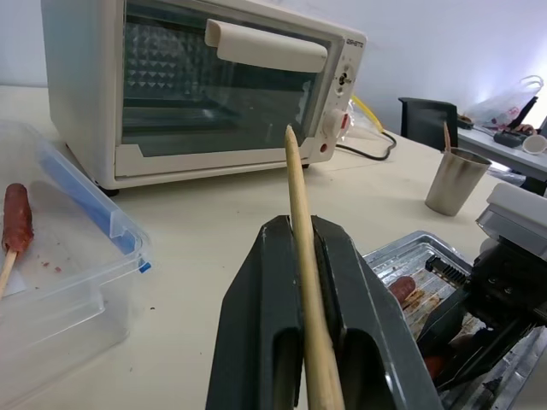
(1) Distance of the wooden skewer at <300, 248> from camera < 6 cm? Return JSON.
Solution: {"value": false}
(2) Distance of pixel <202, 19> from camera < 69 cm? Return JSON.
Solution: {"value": true}
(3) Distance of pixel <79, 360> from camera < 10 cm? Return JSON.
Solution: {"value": false}
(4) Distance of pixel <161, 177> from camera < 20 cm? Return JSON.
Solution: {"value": false}
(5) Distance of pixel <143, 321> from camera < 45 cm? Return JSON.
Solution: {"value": true}
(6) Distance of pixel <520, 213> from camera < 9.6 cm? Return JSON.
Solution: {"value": false}
